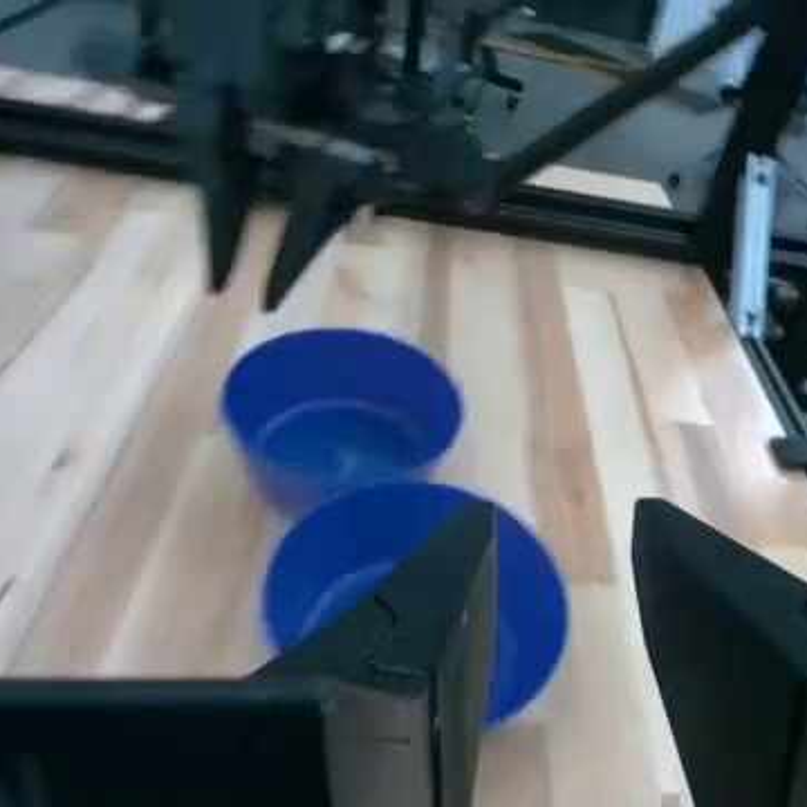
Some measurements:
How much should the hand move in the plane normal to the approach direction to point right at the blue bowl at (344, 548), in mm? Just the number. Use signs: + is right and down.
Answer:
(-83, 115)
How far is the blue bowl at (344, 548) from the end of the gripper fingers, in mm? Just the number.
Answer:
237
